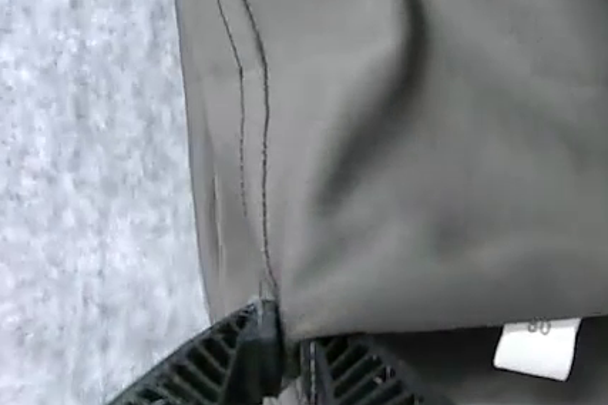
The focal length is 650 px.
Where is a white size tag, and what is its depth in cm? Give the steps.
Location: (537, 347)
Endpoints: (501, 336), (574, 350)
Span in the image = √((574 − 501)² + (350 − 336)²) = 74 px
True span ≈ 1.5 cm
Depth = focal length × true span ÷ span in the image = 650 × 1.5 ÷ 74 = 13.2 cm
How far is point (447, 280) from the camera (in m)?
0.128
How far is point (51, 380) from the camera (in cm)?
18.2
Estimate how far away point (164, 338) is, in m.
0.177
